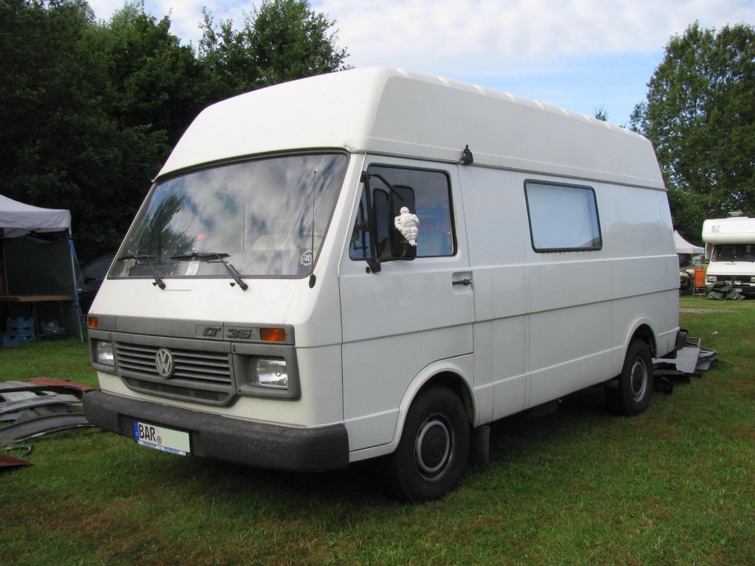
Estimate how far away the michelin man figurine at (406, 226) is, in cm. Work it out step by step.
Opposite edges: (394, 217), (417, 245)
Real span ≈ 21.3 cm
Span in the image = √((417 − 394)² + (245 − 217)²) = 36 px
Focal length ≈ 680 px
Depth = focal length × real span / span in the image = 680 × 21.3 / 36 = 402.3 cm
